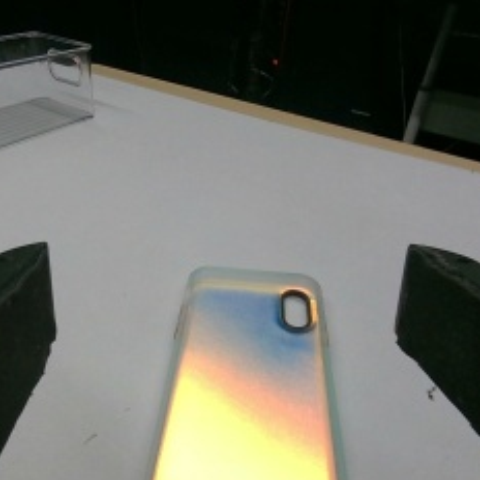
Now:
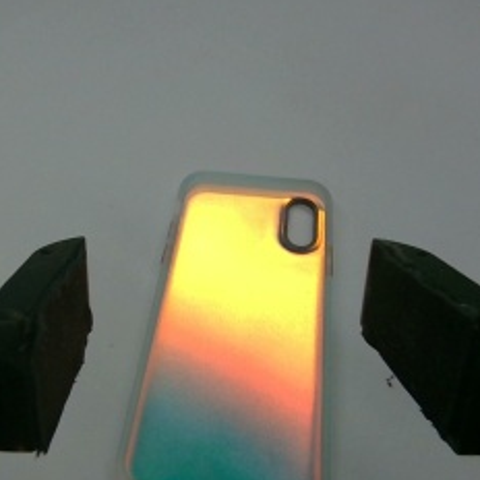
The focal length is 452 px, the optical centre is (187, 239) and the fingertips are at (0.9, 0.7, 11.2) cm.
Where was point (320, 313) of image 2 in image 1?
[322, 377]
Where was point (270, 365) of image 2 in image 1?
[281, 421]
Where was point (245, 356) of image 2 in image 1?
[259, 413]
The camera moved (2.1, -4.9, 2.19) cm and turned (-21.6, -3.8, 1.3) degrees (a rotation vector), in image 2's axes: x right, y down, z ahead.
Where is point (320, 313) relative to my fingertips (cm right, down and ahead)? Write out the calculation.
Same point in image 1: (322, 377)
Lens distortion: small
With the camera's turn undone = (322, 377) rotated by (21.6, 3.8, -1.3) degrees = (351, 200)
Parallax in y = 200 − 313 = -113 px
Pixels from centre = 200 − 239 = -39 px
Depth = (focal length × move down − pixels from centre × move ahead) ÷ parallax = (452 × (-4.9) − (-39) × 2.19) ÷ (-113) = (-2214.8 − (-85.41)) ÷ (-113) = -2129.39 ÷ (-113) = 18.8 cm
Right of the camera = (x − centre x) × depth ÷ focal length = (320 − 187) × 18.8 ÷ 452 = 5.5 cm
Down from the camera = (y − centre y) × depth ÷ focal length = (313 − 239) × 18.8 ÷ 452 = 3.1 cm
Offset = (right, down, depth) − fingertips = (5.5, 3.1, 18.8) − (0.9, 0.7, 11.2) = (4.6, 2.4, 7.6) cm
Between the fingers? no
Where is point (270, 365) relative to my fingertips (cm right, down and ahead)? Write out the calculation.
Same point in image 1: (281, 421)
Lens distortion: small
With the camera's turn undone = (281, 421) rotated by (21.6, 3.8, -1.3) degrees = (307, 241)
Parallax in y = 241 − 365 = -124 px
Pixels from centre = 241 − 239 = 2 px
Depth = (focal length × move down − pixels from centre × move ahead) ÷ parallax = (452 × (-4.9) − 2 × 2.19) ÷ (-124) = (-2214.8 − 4.38) ÷ (-124) = -2219.18 ÷ (-124) = 17.9 cm
Right of the camera = (x − centre x) × depth ÷ focal length = (270 − 187) × 17.9 ÷ 452 = 3.3 cm
Down from the camera = (y − centre y) × depth ÷ focal length = (365 − 239) × 17.9 ÷ 452 = 5.0 cm
Offset = (right, down, depth) − fingertips = (3.3, 5.0, 17.9) − (0.9, 0.7, 11.2) = (2.4, 4.3, 6.7) cm
Between the fingers? no
